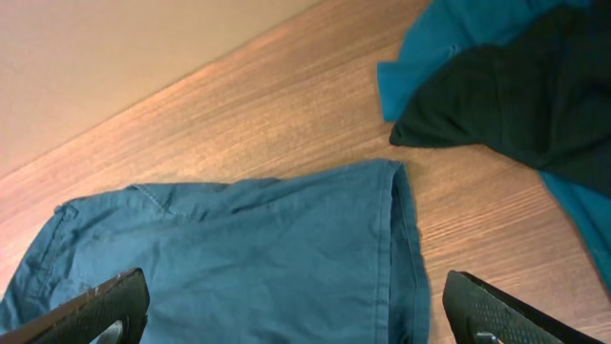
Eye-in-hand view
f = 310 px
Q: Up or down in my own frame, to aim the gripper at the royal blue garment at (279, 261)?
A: Move down.
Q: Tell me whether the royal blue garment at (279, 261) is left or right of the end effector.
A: Left, that's it.
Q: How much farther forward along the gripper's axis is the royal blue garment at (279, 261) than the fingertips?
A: 0.180 m in the pointing direction.
